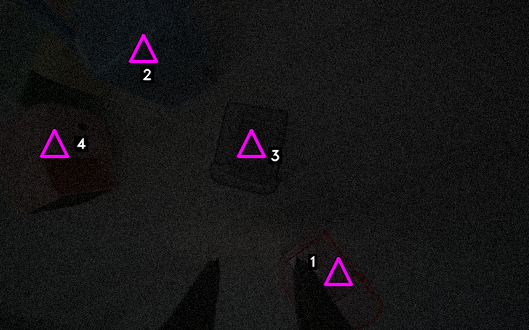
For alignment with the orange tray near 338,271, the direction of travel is right.
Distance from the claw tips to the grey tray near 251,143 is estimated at 4 inches.
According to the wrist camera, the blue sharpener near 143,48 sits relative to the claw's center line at 4 inches up.
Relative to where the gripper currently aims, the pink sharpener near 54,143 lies 7 inches to the left and 1 inch up.
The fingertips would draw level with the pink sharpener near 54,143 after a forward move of 3 inches.
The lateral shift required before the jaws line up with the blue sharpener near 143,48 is 3 inches to the left.
